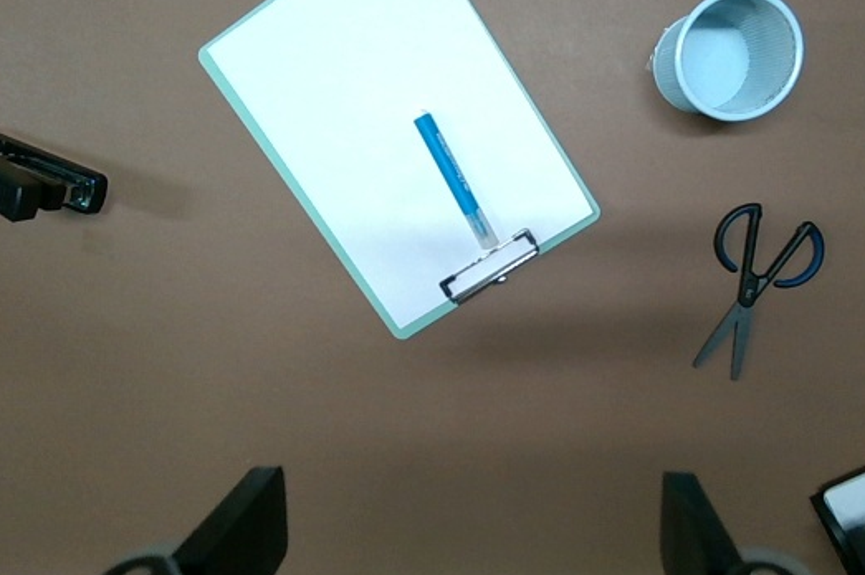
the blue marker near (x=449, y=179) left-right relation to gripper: Left
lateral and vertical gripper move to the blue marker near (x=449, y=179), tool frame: Left by 4.8 centimeters, up by 8.0 centimeters
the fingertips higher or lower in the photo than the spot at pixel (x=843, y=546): Higher
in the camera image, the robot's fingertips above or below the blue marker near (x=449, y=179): Below
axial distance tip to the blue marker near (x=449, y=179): 39.8 centimeters
